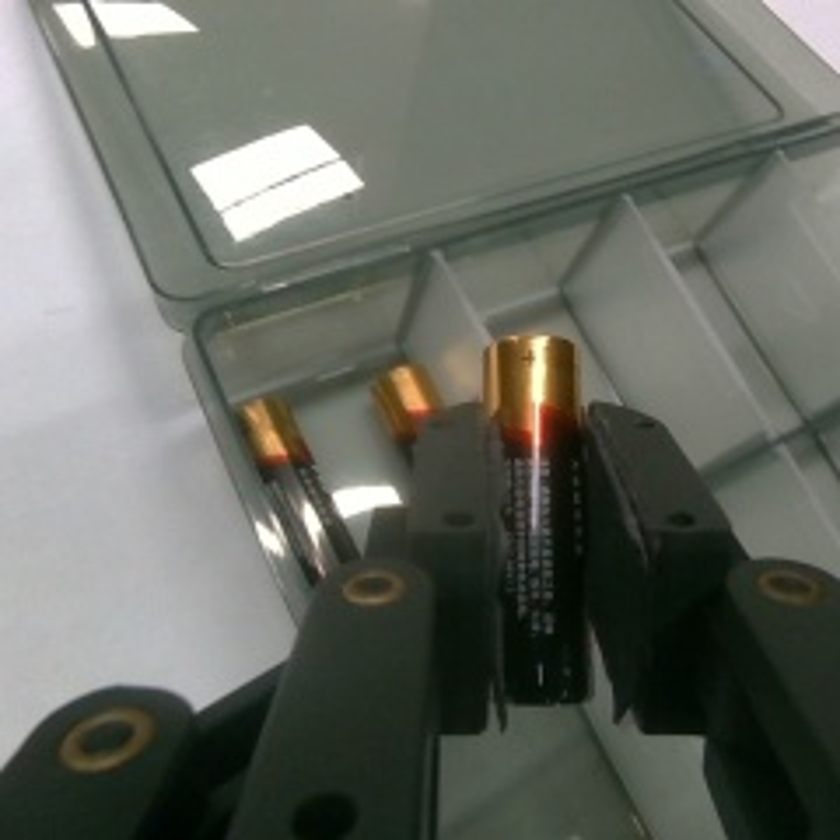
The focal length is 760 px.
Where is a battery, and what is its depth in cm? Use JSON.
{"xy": [533, 526], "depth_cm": 9.4}
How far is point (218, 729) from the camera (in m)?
0.063
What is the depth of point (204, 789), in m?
0.060
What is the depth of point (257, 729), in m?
0.065
